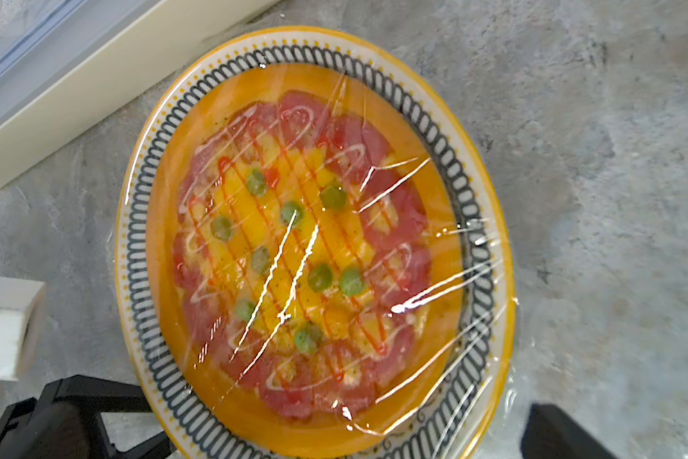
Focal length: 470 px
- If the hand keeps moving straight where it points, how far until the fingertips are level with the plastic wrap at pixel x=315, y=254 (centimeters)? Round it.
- Looking down the gripper's axis, the fingertips are behind the plastic wrap at pixel x=315, y=254 by 11 centimeters.
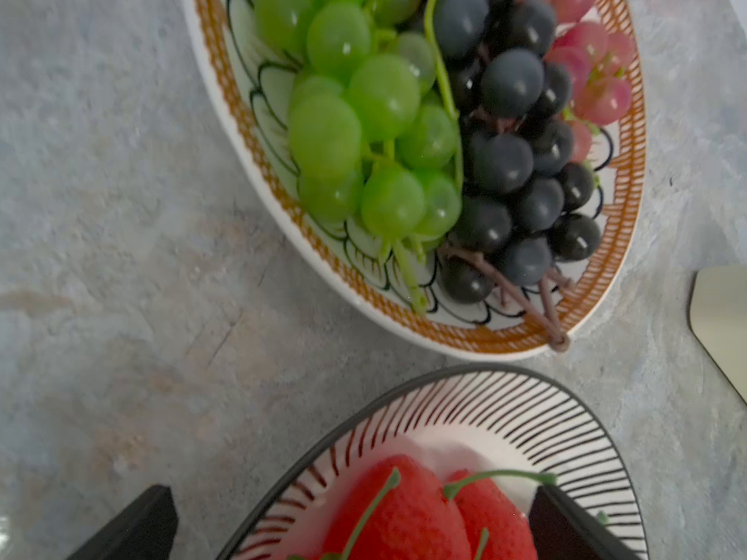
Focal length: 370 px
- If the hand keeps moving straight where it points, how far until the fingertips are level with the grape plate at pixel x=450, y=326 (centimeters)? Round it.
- Looking down the gripper's axis, the fingertips are behind the grape plate at pixel x=450, y=326 by 4 centimeters.
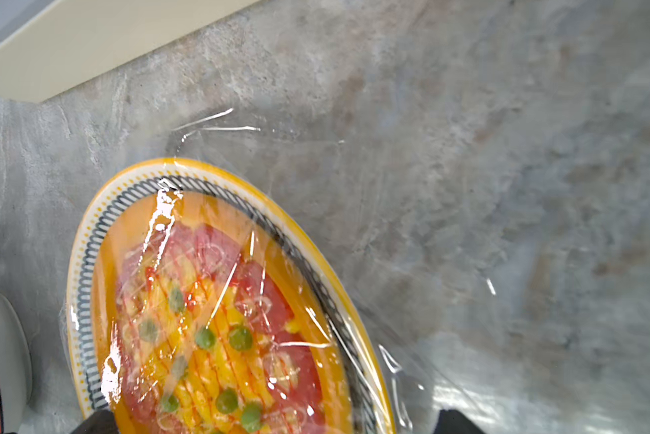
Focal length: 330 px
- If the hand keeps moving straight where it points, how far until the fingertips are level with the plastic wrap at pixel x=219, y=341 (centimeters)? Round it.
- Looking down the gripper's axis, the fingertips are behind the plastic wrap at pixel x=219, y=341 by 6 centimeters.
